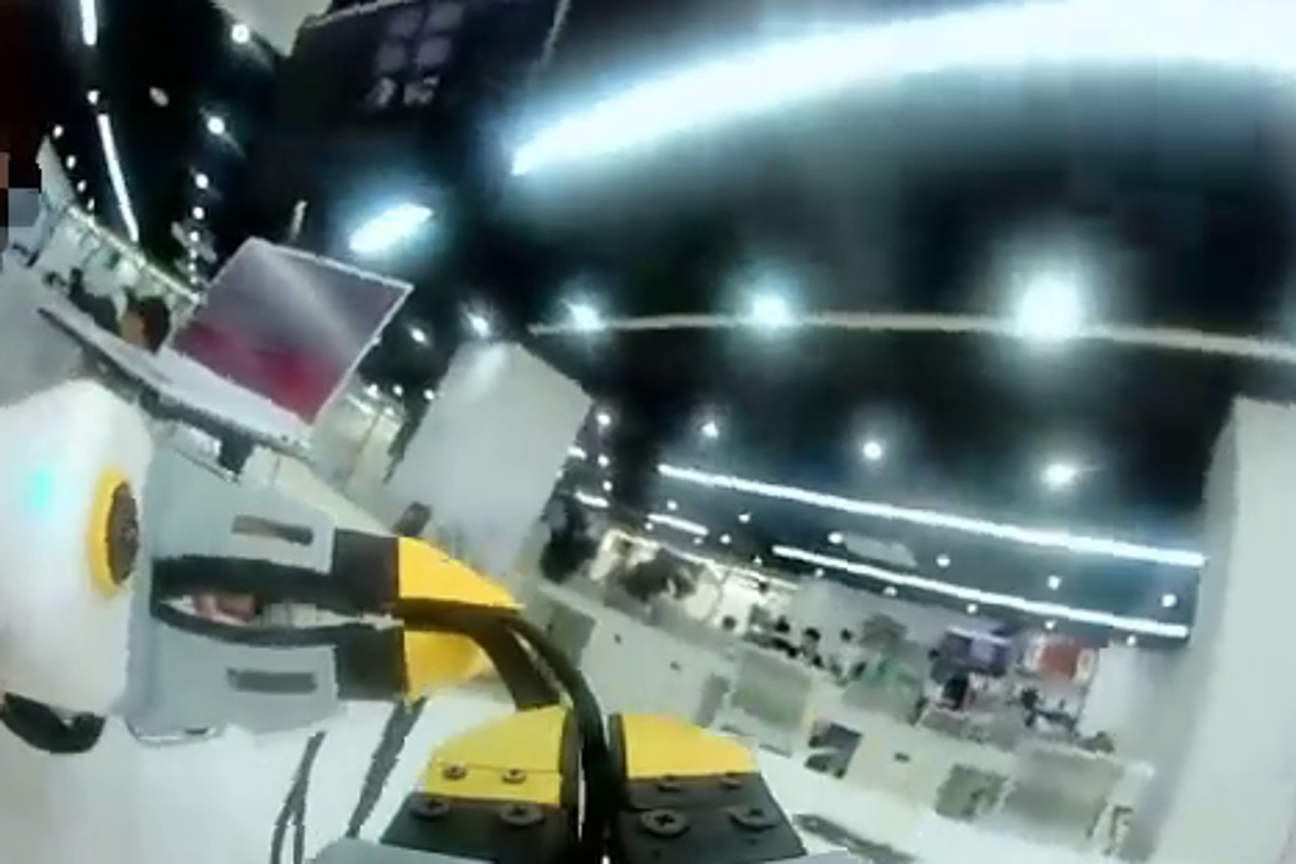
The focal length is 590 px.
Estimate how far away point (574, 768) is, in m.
0.08
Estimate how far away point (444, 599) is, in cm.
17.7
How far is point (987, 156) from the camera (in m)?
1.88
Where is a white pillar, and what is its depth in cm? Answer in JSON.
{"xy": [491, 441], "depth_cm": 468.6}
